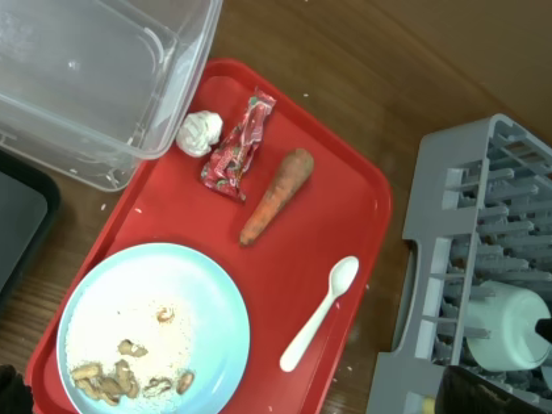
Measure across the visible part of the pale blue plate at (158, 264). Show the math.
True size: about 18.3 cm
Opposite edges: (69, 301), (237, 385)
Apparent size = sqrt((237 - 69)^2 + (385 - 301)^2) = 188 px
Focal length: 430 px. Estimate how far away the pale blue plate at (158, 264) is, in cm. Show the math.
Distance from the camera = focal length * true size / apparent size = 430 * 18.3 / 188 = 41.9 cm
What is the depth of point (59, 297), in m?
0.385
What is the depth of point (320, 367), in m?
0.492
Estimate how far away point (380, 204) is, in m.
0.549
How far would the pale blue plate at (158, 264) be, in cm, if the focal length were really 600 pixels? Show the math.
Distance from the camera = focal length * true size / apparent size = 600 * 18.3 / 188 = 58.4 cm
